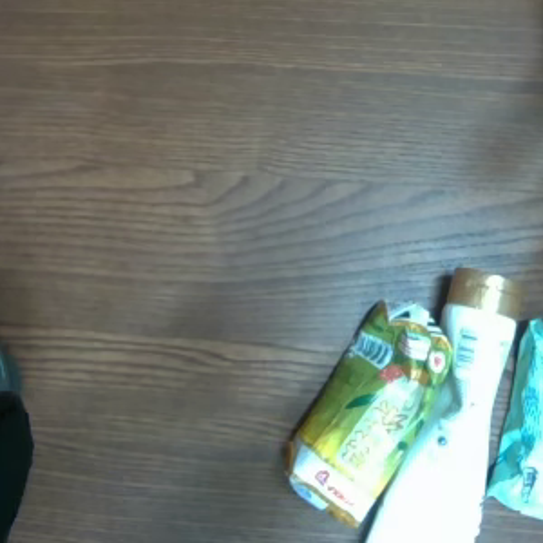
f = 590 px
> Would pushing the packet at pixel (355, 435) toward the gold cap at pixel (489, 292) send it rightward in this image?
yes
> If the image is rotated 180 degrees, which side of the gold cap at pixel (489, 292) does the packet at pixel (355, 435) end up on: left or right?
right
